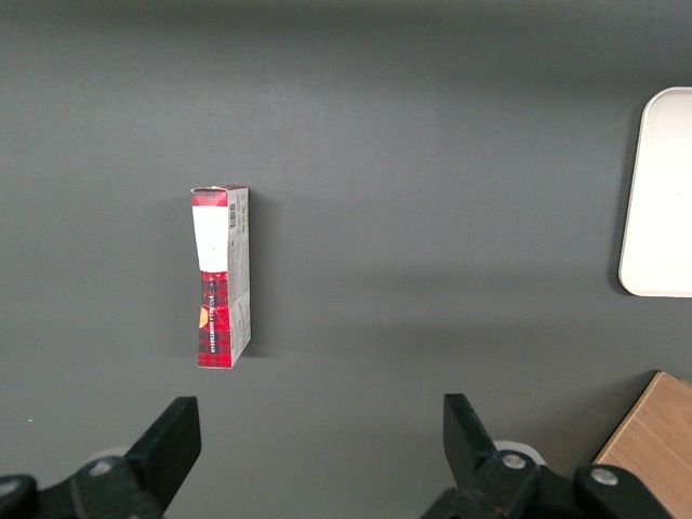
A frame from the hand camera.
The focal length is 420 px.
Tell me the distance from the viewpoint to the tray at pixel (657, 195).
20.8 in
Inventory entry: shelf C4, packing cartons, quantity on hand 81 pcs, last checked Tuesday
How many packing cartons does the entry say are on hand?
81 pcs
Of pixel (364, 307) and pixel (238, 233), which lies nearer to the camera?
pixel (238, 233)
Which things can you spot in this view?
A plaid-patterned box, a pale tray-like object, a wooden piece, black gripper fingers
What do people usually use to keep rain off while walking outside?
An umbrella
Q: distance between pixel (238, 233) and the tray at pixel (657, 195)?
20.6 in
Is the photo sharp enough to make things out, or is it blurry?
Fairly sharp, with soft shadows
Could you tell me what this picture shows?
A narrow white box with red plaid sections lies on a plain grey surface, with a pale rounded-corner object and a piece of wood at the right edge and two black gripper fingers at the bottom.
